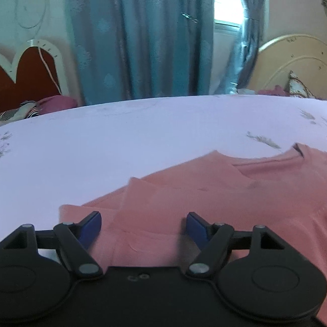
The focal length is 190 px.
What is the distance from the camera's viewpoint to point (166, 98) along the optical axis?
394 millimetres

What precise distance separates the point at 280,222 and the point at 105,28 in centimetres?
114.5

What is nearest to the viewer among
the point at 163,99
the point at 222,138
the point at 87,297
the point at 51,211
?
the point at 87,297

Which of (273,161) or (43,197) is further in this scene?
(273,161)

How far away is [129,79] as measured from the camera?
1.08m

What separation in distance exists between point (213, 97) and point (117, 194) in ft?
1.08

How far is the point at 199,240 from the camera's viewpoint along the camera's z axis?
0.12 meters

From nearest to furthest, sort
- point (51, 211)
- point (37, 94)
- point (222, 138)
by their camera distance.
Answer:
point (51, 211) → point (222, 138) → point (37, 94)

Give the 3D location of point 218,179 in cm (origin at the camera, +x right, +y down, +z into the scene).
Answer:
(6.4, 1.8, 20.9)

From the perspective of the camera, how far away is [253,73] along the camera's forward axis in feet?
3.81

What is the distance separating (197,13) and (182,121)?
98.3 cm

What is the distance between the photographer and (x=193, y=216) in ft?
0.45

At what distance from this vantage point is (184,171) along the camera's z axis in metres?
0.22

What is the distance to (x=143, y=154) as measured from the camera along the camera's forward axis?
9.84 inches

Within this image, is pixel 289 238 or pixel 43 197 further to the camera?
pixel 43 197

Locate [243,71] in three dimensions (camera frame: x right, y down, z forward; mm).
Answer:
(555, -623, 1086)

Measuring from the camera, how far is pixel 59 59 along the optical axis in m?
0.91

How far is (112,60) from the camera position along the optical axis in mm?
955

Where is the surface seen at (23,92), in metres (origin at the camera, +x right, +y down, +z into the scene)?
(-0.935, -0.500, 0.941)

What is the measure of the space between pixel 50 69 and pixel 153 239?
1.24 m

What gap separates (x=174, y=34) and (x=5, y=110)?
1.27m

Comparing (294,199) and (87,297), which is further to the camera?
(294,199)

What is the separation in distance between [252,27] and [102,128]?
126.5 cm
